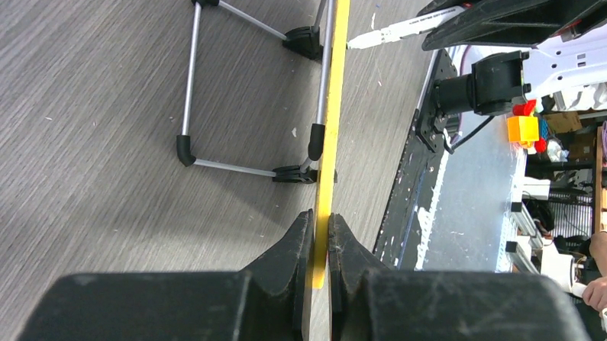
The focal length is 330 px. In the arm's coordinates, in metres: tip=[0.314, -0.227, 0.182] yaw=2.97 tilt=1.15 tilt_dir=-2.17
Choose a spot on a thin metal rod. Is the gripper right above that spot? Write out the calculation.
Thin metal rod: pixel (243, 17)
Going straight down, the gripper lands at: (179, 217)
Error right in the picture ≈ 0.048 m
Error up in the picture ≈ 0.193 m
Picture right, in the arm's axes = (cos(yaw), sin(yaw)) = (cos(2.97), sin(2.97)) = (-0.985, 0.171)
Picture up, in the arm's axes = (-sin(yaw), cos(yaw)) = (-0.171, -0.985)
Move = error right × picture right + error up × picture up = 0.048 × (-0.985, 0.171) + 0.193 × (-0.171, -0.985) = (-0.080, -0.182) m
New position = tip + move = (0.314, -0.227) + (-0.080, -0.182) = (0.234, -0.409) m
Distance to move = √((-0.080)² + (-0.182)²) = 0.199 m
Lined up (within 0.02 m)? 0.199 ≥ 0.02, so no
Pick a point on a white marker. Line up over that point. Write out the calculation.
White marker: pixel (421, 24)
Going straight down, the gripper lands at: (179, 217)
Error right in the picture ≈ 0.076 m
Error up in the picture ≈ 0.121 m
Picture right, in the arm's axes = (cos(yaw), sin(yaw)) = (cos(2.97), sin(2.97)) = (-0.985, 0.171)
Picture up, in the arm's axes = (-sin(yaw), cos(yaw)) = (-0.171, -0.985)
Move = error right × picture right + error up × picture up = 0.076 × (-0.985, 0.171) + 0.121 × (-0.171, -0.985) = (-0.096, -0.106) m
New position = tip + move = (0.314, -0.227) + (-0.096, -0.106) = (0.218, -0.333) m
Distance to move = √((-0.096)² + (-0.106)²) = 0.143 m
Lined up already (within 0.02 m)? 0.143 ≥ 0.02, so no
